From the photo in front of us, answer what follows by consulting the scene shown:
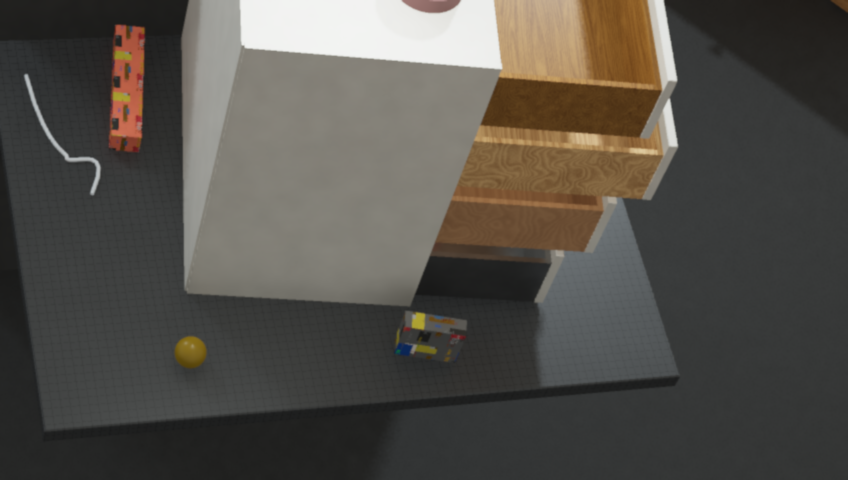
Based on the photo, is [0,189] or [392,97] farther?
[0,189]

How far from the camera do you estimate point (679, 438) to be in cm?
402.1

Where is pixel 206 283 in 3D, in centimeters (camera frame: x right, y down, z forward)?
(-30.0, 6.0, 305.7)

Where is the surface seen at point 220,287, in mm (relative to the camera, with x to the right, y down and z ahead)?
(-281, 66, 3067)

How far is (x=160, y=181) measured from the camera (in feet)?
10.406

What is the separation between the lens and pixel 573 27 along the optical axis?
9.688 ft

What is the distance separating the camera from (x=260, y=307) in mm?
3087

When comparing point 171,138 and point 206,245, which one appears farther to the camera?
point 171,138

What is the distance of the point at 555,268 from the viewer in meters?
3.110

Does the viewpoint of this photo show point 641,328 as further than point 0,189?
No

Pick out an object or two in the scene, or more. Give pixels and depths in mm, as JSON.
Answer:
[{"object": "box", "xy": [430, 336], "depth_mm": 3050}]

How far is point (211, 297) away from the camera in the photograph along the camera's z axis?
3.079 metres

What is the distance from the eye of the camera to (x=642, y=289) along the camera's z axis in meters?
3.248

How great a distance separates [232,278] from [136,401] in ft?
0.728

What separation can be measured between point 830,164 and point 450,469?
1123mm

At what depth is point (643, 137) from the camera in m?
2.869

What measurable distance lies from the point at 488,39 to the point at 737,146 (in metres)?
1.803

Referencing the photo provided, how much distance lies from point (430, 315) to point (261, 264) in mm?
242
